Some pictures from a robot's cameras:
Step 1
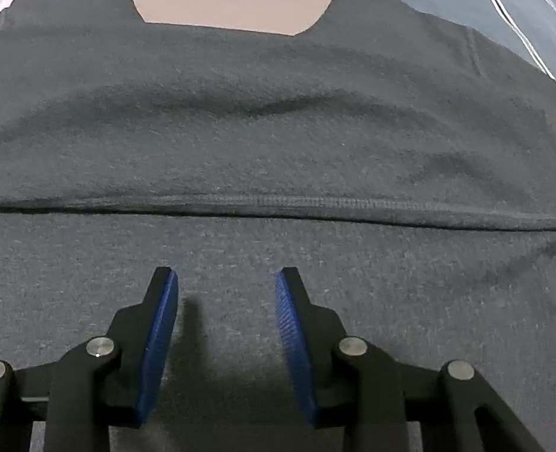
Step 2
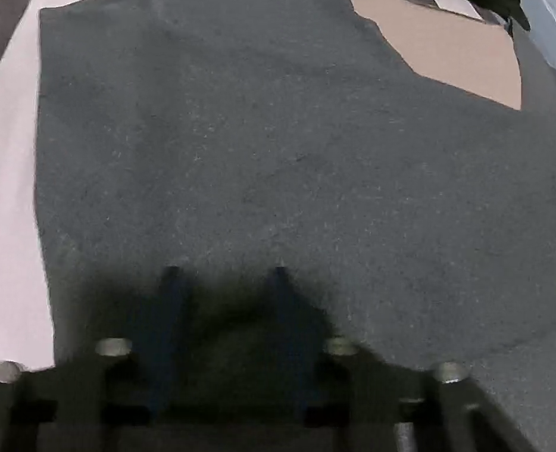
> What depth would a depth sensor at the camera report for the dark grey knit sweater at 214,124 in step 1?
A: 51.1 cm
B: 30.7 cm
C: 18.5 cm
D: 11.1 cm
C
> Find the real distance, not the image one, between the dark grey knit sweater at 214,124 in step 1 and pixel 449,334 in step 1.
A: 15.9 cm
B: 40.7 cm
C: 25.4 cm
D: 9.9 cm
A
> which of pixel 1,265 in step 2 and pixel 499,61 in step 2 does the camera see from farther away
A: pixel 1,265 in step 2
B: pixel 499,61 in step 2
B
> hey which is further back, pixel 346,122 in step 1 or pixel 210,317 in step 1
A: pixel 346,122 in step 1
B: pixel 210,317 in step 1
A
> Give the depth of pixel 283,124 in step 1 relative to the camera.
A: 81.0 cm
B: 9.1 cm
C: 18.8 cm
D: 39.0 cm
C
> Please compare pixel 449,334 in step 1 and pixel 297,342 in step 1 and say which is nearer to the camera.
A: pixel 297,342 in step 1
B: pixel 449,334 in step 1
A
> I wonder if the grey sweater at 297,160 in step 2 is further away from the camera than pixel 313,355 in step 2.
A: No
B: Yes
B
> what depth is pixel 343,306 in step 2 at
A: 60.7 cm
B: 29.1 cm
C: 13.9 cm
C
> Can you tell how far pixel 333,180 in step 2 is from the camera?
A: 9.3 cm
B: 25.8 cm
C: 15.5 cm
C
